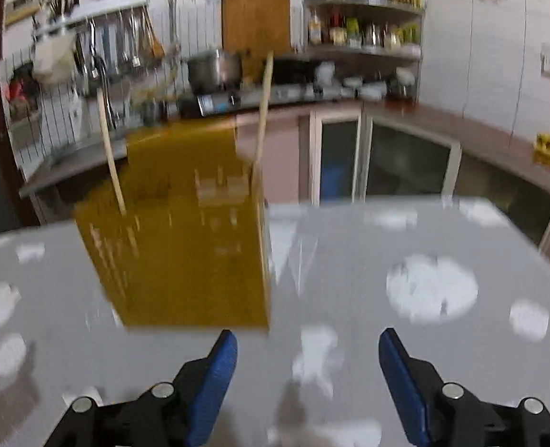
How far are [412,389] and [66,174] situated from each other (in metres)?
1.051

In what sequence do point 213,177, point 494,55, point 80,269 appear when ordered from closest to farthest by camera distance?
point 213,177 → point 80,269 → point 494,55

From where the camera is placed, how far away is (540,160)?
75.9 centimetres

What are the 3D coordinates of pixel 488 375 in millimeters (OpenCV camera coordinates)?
(184, 128, 179)

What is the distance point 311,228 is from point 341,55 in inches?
69.69

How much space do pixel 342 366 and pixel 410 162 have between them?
1.261 metres

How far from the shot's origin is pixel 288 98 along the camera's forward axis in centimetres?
120.2

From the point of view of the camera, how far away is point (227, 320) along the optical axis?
9.71 inches

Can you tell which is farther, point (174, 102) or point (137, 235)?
point (174, 102)

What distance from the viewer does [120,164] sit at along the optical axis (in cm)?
96.3

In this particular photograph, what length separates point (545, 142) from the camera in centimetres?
81.7

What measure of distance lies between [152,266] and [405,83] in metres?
1.827

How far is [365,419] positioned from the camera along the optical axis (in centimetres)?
17.1

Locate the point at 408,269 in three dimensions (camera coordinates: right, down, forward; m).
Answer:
(0.151, 0.050, 0.304)

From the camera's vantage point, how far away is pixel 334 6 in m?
1.426

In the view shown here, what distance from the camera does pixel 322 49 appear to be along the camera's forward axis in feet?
5.135

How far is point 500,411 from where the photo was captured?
5.3cm

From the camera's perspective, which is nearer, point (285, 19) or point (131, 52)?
point (131, 52)

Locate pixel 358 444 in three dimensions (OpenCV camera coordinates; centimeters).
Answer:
(5.5, 15.2, 15.5)

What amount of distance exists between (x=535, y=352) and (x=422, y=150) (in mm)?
1151

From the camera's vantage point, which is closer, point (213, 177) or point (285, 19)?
point (213, 177)

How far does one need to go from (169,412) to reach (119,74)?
4.821ft

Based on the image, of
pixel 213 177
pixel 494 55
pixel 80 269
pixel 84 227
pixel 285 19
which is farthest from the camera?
pixel 285 19
